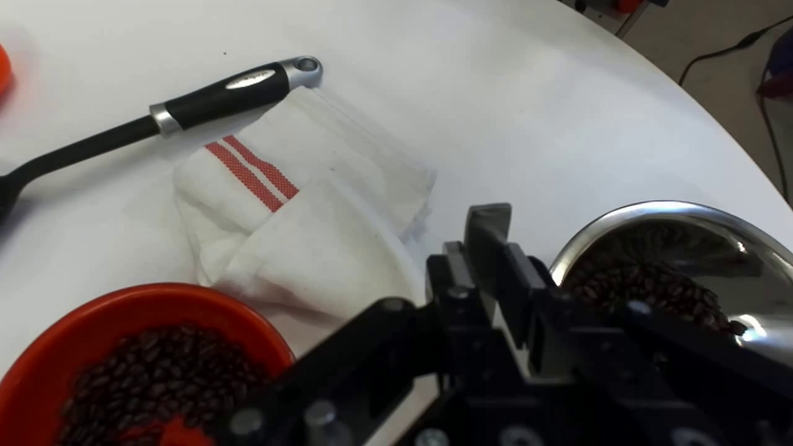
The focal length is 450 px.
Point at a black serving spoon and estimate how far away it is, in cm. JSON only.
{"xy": [257, 87], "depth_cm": 32.9}
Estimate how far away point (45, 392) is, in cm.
23.7
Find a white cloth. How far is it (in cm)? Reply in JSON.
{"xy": [301, 197], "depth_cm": 28.6}
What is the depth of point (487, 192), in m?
0.36
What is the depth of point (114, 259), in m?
0.31
